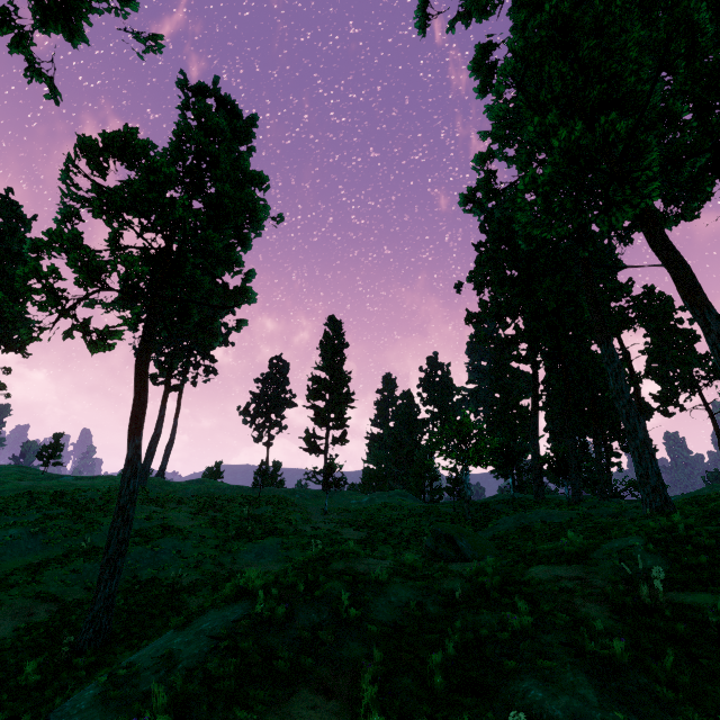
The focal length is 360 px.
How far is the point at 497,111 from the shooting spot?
12625 mm

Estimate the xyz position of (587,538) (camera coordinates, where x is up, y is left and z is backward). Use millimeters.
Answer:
(-7000, -8943, -14133)

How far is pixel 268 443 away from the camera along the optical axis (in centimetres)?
5312

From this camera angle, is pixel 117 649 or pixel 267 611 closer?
pixel 267 611

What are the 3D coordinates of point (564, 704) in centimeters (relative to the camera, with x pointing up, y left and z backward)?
(-443, -262, -462)

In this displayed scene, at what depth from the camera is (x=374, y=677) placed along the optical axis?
19.3ft

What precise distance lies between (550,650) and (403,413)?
196ft

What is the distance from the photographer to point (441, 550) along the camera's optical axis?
1434cm

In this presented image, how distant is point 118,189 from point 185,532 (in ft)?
57.7

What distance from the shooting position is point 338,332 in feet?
173

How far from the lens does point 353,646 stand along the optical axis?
6828 millimetres

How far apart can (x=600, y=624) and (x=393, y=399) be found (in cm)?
6860

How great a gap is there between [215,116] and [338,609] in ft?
63.7

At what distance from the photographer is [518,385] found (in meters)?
63.3

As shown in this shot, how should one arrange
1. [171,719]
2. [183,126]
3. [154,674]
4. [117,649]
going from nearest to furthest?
[171,719] → [154,674] → [117,649] → [183,126]

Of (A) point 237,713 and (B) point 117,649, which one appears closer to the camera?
(A) point 237,713

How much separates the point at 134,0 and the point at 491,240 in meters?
27.7

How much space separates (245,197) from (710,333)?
53.9 ft

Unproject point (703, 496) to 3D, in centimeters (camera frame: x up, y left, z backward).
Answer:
(-863, -2170, -2273)

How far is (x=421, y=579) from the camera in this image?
30.6 ft

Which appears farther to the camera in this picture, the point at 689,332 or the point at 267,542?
the point at 689,332

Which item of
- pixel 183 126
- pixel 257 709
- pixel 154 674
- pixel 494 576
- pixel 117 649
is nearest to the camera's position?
pixel 257 709

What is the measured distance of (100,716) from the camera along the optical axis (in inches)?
231
